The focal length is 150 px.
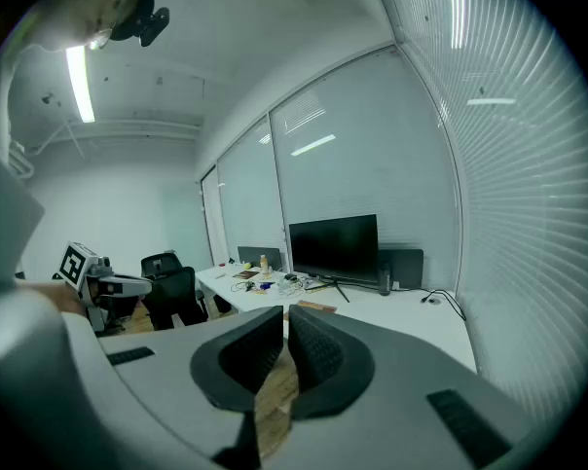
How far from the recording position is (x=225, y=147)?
178.0 centimetres

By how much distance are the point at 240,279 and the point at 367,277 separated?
1.096 m

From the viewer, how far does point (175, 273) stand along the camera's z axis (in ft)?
3.051

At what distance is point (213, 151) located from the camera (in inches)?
82.01

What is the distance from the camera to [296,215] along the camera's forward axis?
1225 millimetres

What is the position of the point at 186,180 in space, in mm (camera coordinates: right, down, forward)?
(-2232, -1151, 2555)

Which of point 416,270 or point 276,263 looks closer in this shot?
point 416,270

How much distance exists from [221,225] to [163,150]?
2.277 metres

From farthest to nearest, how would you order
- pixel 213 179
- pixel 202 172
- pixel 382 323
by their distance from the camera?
pixel 202 172, pixel 213 179, pixel 382 323

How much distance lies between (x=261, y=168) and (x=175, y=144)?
276.8 cm

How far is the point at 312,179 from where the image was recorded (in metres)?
1.076

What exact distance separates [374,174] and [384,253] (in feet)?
1.564

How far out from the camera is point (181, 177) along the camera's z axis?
98.20 inches

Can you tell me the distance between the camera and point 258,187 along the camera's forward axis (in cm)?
148.1

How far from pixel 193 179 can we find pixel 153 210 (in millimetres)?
1038

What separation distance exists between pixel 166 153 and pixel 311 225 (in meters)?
3.493

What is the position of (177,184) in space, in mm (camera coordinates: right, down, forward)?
(-2359, -1047, 2439)

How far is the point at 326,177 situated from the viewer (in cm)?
100.4

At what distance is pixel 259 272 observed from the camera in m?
1.462

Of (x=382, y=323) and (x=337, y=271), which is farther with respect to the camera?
(x=337, y=271)

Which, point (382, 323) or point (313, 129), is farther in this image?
point (313, 129)

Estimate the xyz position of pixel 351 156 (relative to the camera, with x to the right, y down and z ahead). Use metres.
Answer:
(0.379, -0.513, 0.866)

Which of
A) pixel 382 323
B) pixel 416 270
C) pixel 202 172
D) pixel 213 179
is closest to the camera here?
pixel 382 323
